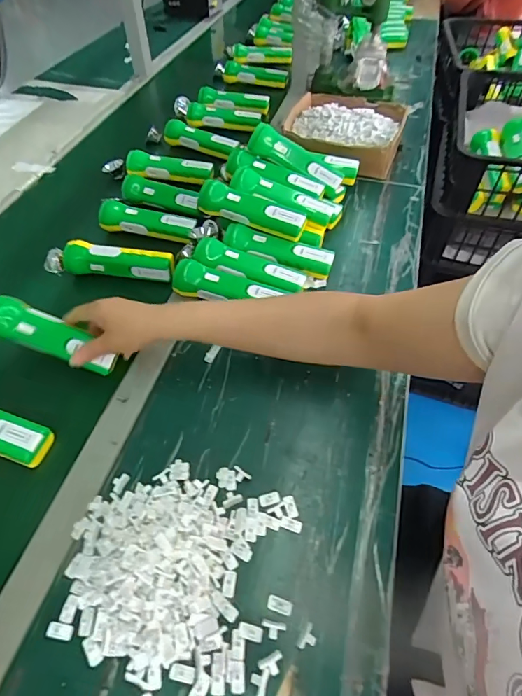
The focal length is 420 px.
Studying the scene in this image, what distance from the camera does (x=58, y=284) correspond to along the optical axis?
0.679 metres

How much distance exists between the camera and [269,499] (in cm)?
45.2

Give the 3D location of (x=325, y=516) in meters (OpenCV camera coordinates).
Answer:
(0.063, 0.167, 0.449)

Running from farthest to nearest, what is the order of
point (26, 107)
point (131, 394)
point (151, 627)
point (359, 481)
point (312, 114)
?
point (26, 107) → point (312, 114) → point (131, 394) → point (359, 481) → point (151, 627)

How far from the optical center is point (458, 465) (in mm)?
1104

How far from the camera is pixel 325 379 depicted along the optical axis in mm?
539

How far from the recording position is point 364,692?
376 millimetres

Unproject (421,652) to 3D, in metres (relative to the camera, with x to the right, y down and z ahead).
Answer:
(0.145, 0.276, 0.428)

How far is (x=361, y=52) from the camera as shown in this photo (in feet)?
3.246

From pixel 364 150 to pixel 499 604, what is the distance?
2.353ft

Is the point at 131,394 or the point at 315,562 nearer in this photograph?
the point at 315,562

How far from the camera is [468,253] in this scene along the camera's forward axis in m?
0.962

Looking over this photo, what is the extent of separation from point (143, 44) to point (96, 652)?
4.168 ft

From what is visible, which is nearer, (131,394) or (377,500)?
(377,500)

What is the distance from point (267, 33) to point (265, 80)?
0.394 m

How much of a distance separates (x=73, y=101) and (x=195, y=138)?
0.469m

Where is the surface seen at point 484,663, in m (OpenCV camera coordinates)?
(0.127, 0.179, 0.272)

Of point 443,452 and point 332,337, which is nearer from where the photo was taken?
point 332,337

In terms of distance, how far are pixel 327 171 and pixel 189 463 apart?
513 mm

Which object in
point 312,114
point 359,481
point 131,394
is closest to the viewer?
point 359,481

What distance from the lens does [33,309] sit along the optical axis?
513 millimetres

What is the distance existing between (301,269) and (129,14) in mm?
926

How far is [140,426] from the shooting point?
495mm
